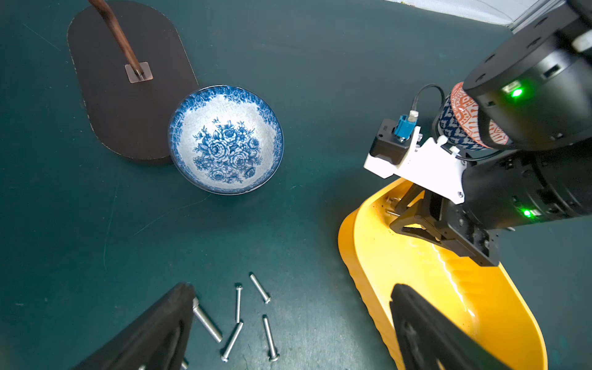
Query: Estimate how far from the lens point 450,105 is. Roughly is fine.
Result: 33 cm.
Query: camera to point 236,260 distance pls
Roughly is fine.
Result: It's 23 cm away.
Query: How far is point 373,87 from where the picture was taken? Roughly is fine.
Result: Close to 37 cm.
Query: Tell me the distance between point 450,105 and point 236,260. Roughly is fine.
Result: About 38 cm, straight-line.
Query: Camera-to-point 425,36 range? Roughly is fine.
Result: Looks like 46 cm.
